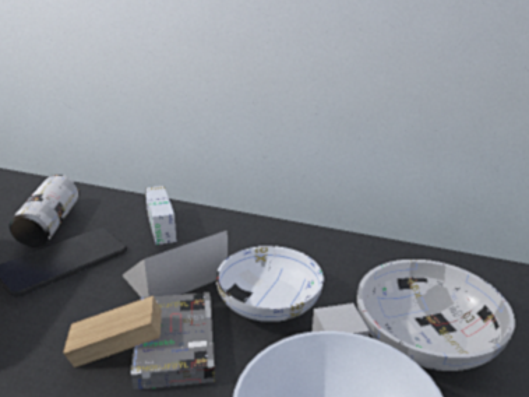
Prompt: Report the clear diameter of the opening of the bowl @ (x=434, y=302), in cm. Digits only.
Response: 16.0

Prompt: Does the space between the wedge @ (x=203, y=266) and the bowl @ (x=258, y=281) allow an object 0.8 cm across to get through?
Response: Yes

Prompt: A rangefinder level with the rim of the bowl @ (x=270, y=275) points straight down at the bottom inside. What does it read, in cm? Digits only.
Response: 3.4

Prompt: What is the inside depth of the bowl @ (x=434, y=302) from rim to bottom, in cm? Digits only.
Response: 4.5

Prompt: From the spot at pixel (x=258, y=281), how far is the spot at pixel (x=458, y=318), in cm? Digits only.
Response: 24.8

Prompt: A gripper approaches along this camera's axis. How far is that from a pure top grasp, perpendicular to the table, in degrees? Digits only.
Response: 63

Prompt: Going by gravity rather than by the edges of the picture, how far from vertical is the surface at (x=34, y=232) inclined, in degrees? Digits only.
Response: 0

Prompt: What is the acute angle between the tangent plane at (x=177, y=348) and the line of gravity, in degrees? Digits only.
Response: 90

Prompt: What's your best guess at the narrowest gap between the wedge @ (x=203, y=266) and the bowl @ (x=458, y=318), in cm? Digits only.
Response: 17.6

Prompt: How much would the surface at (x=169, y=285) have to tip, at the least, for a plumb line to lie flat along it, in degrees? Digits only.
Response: 0

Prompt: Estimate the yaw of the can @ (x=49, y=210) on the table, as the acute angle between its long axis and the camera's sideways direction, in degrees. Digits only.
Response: 89

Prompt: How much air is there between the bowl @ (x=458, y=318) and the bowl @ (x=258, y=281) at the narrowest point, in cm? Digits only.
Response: 4.3

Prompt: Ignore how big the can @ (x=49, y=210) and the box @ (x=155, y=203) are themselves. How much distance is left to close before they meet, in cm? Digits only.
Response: 11.0

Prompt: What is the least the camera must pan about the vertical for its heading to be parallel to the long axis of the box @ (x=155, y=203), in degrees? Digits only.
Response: 18

